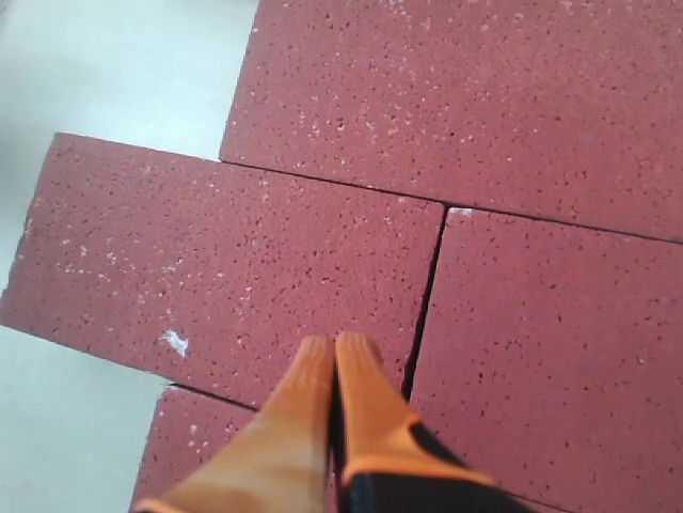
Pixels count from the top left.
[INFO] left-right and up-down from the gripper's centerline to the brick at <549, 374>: 9.3 cm right and 6.6 cm down.
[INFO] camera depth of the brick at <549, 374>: 23.1 cm.
